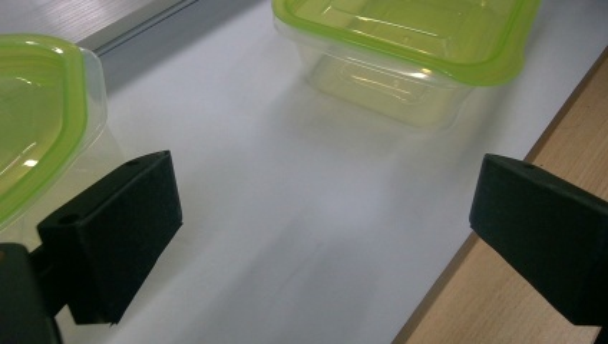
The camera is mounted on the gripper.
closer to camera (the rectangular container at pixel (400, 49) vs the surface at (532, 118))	The rectangular container at pixel (400, 49).
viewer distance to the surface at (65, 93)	0.108 m.
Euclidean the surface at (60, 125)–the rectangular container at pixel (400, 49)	0.129 m.
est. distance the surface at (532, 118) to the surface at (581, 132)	0.036 m.
